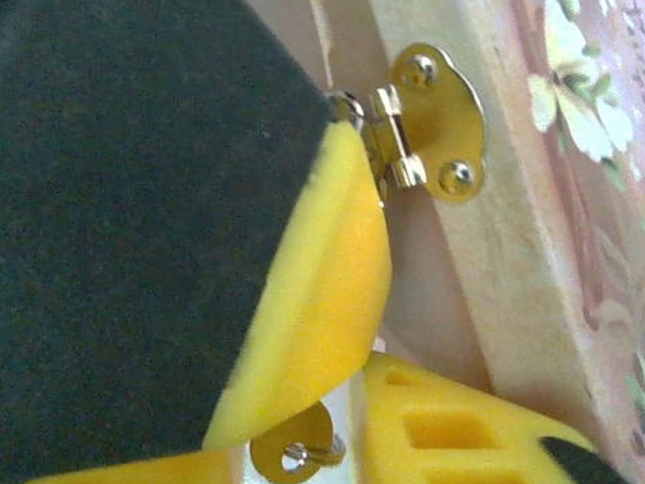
Prompt: Should the TCP slide left or right to align with the gold hinged plate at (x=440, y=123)?
Response: Right

Prompt: depth from camera for the gold hinged plate
Response: 76 mm

Prompt: by how far is the gold hinged plate above or below the gripper axis in the wrist cam image
Response: Up 47 mm

